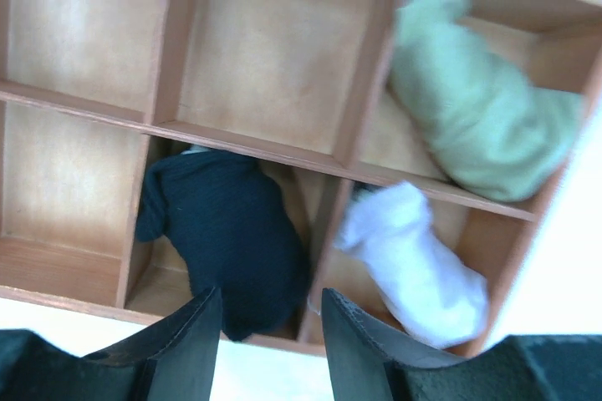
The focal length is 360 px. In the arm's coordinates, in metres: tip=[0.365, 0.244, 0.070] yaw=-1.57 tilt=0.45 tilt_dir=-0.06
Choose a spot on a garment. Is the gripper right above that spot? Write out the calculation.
Garment: pixel (211, 205)
Going straight down, the gripper lands at: (270, 279)
Error right in the picture ≈ -0.023 m
Error up in the picture ≈ 0.035 m
Picture right, in the arm's axes = (cos(yaw), sin(yaw)) = (cos(-1.57), sin(-1.57)) = (0.001, -1.000)
Picture up, in the arm's axes = (-sin(yaw), cos(yaw)) = (1.000, 0.001)
Move = error right · picture right + error up · picture up = -0.023 · (0.001, -1.000) + 0.035 · (1.000, 0.001) = (0.035, 0.023) m
Target = tip + move = (0.365, 0.244) + (0.035, 0.023) = (0.400, 0.267) m
Distance to move = √(0.035² + 0.023²) = 0.042 m
Lined up (within 0.02 m)? 0.042 ≥ 0.02, so no
